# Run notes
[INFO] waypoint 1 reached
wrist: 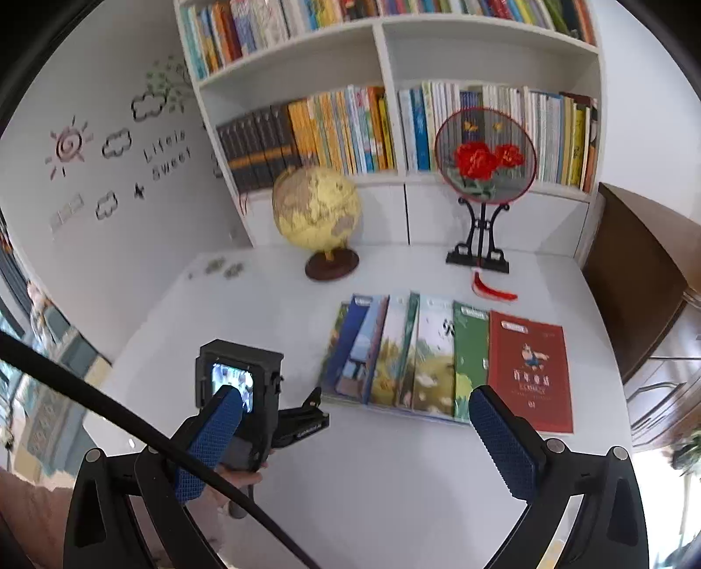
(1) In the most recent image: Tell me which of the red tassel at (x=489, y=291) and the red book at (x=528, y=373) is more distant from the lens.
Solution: The red tassel
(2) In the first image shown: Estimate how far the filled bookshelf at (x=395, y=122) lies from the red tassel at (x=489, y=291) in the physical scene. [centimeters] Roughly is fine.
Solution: 42 cm
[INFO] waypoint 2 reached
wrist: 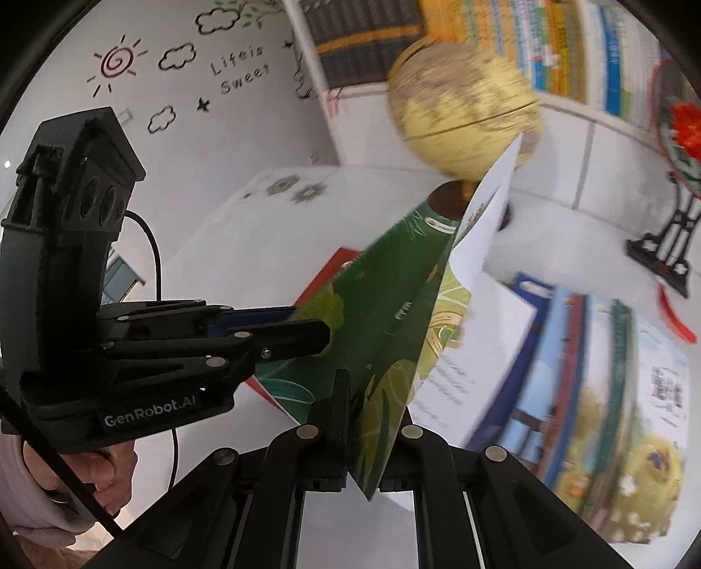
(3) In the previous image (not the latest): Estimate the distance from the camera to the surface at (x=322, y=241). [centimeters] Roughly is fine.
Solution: 54 cm
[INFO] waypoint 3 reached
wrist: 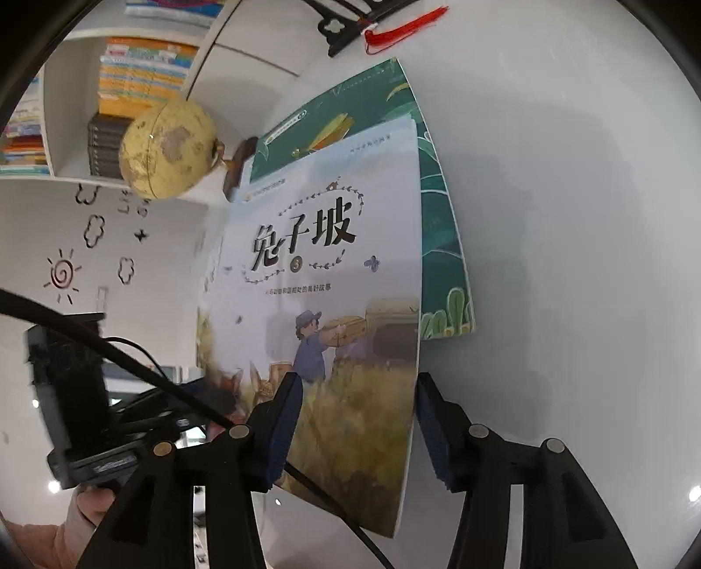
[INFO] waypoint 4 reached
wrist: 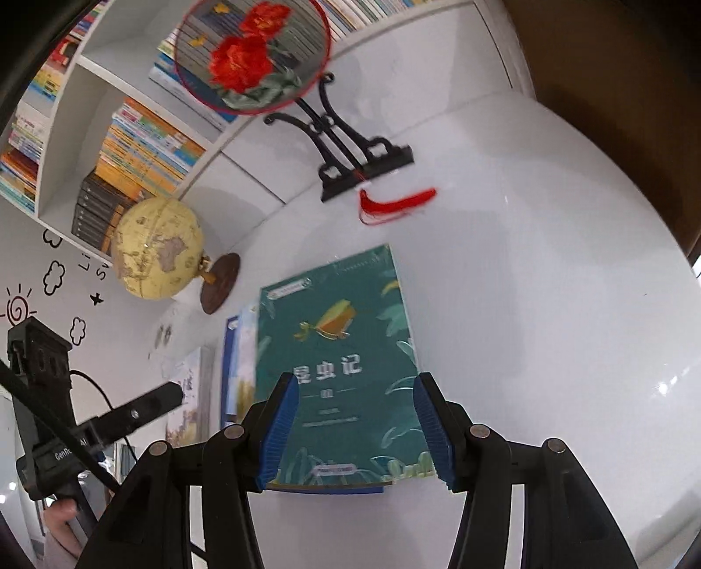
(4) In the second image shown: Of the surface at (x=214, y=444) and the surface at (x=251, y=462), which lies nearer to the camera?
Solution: The surface at (x=251, y=462)
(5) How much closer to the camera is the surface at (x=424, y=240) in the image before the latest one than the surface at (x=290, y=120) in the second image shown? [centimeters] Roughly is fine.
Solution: 138 cm
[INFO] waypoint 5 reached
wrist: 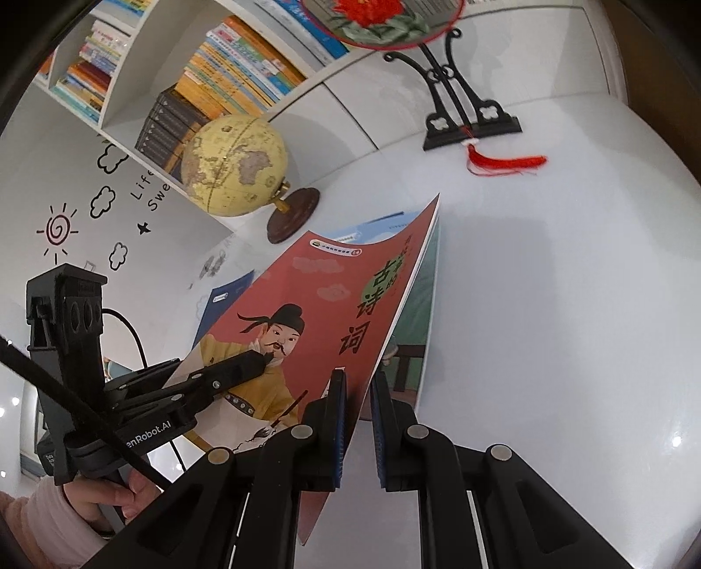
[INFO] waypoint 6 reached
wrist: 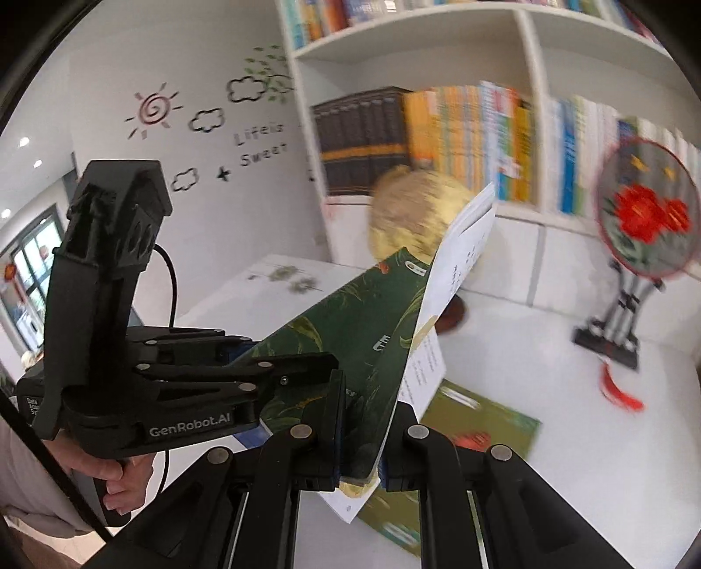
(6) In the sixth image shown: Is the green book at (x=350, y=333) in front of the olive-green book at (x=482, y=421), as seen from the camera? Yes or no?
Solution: Yes
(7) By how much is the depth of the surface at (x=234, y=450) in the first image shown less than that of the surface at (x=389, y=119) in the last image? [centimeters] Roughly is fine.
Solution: 18 cm
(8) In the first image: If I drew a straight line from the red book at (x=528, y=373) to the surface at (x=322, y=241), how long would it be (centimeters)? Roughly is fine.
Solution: 46 cm
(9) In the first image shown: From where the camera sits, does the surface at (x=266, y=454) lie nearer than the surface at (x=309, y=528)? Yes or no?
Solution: Yes
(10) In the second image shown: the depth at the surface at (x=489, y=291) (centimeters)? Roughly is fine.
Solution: 27 cm
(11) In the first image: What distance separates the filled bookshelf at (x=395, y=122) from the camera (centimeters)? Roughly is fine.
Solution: 47 cm
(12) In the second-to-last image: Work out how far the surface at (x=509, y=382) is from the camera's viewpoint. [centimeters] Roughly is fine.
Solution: 17 cm
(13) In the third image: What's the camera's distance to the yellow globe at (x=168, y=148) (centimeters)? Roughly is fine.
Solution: 28 cm
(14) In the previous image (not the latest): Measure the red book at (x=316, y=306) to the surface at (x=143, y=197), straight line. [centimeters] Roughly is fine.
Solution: 196 cm
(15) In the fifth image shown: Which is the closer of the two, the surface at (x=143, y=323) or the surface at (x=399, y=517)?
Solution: The surface at (x=399, y=517)
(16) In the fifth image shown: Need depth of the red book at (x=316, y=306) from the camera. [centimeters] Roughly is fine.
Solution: 21 cm
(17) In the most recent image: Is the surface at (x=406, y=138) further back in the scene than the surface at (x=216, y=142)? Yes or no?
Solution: No
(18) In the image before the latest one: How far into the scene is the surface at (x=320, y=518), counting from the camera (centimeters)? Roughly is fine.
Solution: 20 cm
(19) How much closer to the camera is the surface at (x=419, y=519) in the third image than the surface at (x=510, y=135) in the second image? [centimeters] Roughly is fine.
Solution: 8 cm
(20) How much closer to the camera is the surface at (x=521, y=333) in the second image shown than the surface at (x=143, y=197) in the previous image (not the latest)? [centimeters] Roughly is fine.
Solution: 109 cm
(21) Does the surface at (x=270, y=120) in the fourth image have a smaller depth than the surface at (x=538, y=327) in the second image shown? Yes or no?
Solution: No
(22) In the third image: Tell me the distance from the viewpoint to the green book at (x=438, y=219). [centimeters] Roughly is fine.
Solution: 11 cm
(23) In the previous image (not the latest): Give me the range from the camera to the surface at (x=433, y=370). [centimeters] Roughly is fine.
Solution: 21 cm
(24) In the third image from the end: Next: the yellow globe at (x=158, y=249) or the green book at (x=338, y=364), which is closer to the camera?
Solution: The green book
